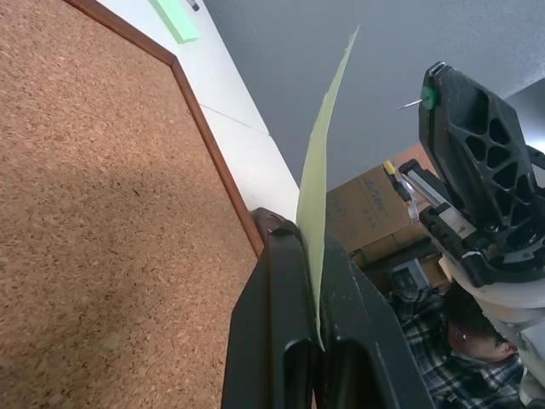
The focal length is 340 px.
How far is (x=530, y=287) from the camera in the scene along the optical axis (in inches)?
5.90

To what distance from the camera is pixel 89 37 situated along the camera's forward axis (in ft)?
0.62

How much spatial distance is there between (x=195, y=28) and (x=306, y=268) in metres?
0.46

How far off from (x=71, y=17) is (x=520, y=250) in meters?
0.26

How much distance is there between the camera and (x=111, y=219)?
0.14 metres

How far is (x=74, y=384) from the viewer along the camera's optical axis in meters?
0.10

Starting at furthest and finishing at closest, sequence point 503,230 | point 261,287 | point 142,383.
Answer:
point 503,230 > point 142,383 > point 261,287

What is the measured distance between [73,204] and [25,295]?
0.04 m

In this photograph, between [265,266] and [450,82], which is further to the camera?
[450,82]

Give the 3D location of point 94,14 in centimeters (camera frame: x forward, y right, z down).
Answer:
(20.3, -11.1, -11.8)

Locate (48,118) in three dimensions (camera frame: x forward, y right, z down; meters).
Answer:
(0.135, -0.092, -0.036)

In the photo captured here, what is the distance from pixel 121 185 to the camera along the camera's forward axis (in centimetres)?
15.5

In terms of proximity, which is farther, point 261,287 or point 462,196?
point 462,196

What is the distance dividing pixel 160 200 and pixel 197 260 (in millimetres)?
37

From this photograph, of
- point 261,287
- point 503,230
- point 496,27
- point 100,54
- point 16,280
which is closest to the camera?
point 261,287

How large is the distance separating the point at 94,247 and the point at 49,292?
2.5cm

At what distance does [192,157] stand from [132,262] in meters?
0.11

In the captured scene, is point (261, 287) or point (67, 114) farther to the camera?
point (67, 114)

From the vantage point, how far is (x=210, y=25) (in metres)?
0.54

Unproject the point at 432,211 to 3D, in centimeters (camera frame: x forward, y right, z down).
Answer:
(17.0, 8.0, 0.3)

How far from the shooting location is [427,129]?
12.6 centimetres

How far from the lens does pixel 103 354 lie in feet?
0.36

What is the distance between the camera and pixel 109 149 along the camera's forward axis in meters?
0.16
